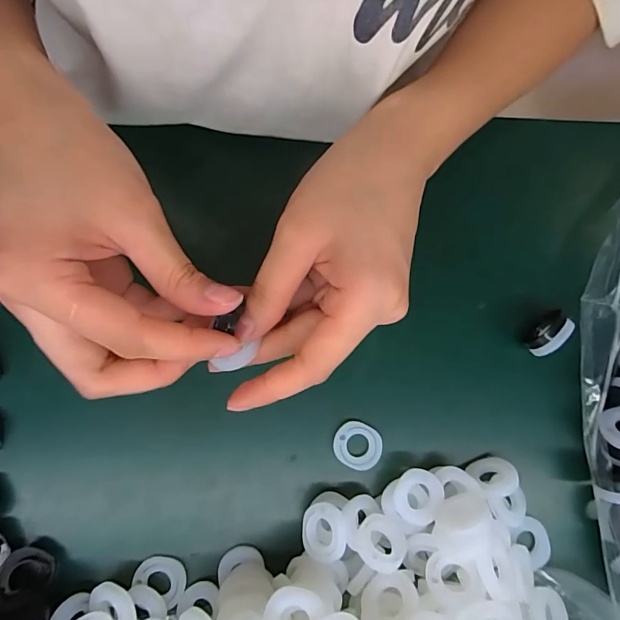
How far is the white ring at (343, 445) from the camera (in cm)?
24.0
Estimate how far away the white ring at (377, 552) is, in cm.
21.1
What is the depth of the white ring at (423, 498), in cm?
22.2
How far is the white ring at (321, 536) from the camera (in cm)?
21.4
